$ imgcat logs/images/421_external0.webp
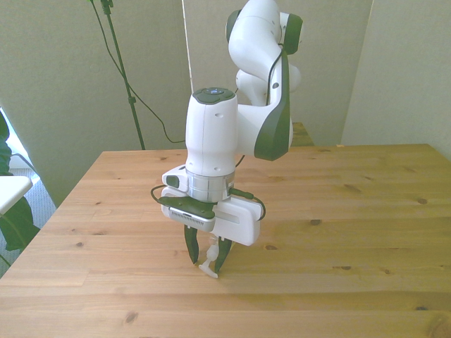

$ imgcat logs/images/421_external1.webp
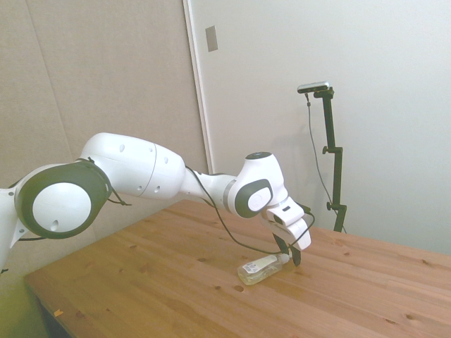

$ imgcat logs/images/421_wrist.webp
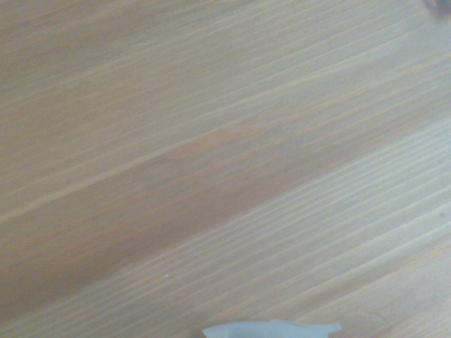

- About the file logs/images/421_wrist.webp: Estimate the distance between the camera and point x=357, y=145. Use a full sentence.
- Point x=357, y=145 has a depth from the camera of 16 centimeters.
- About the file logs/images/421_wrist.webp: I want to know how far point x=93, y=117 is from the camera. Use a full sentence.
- The distance from the camera to point x=93, y=117 comes out to 16 centimeters.
